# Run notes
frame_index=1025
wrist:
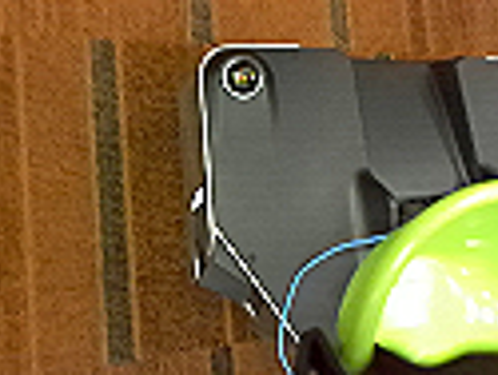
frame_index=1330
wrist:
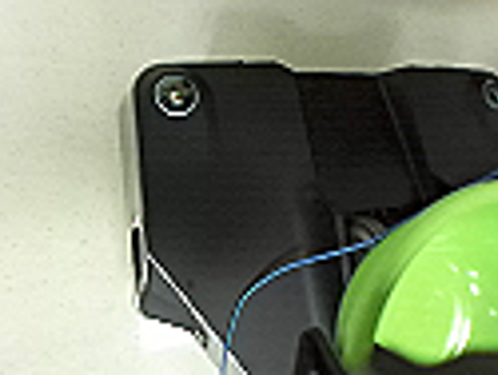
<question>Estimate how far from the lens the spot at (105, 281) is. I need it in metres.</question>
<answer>about 0.694 m</answer>
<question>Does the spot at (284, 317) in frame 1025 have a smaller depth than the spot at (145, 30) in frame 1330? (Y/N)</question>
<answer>Y</answer>
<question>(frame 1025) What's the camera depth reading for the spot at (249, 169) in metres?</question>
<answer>about 0.471 m</answer>
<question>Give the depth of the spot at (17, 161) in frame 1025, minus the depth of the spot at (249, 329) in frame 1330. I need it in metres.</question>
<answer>0.280 m</answer>
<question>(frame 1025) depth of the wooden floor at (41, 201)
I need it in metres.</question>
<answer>about 0.688 m</answer>
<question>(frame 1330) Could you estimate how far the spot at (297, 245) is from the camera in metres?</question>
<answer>about 0.439 m</answer>
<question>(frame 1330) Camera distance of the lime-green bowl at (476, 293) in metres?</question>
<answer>about 0.154 m</answer>
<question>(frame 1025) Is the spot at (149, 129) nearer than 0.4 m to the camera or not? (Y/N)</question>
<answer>N</answer>
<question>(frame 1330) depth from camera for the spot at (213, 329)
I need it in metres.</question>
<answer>about 0.399 m</answer>
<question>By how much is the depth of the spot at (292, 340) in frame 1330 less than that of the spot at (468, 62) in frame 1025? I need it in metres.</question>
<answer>0.167 m</answer>
